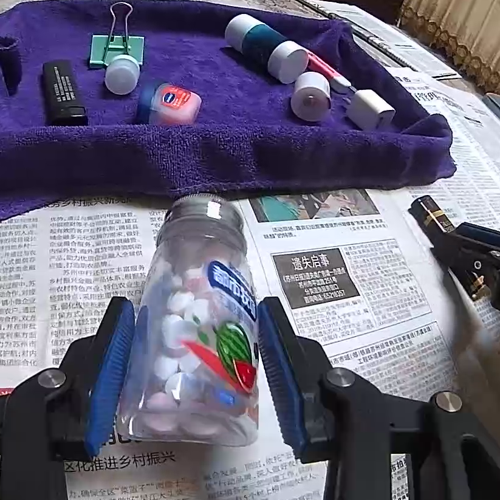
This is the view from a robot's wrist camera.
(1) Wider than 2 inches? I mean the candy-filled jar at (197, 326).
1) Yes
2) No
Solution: 2) No
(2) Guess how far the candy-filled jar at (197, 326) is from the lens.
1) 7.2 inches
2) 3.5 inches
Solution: 2) 3.5 inches
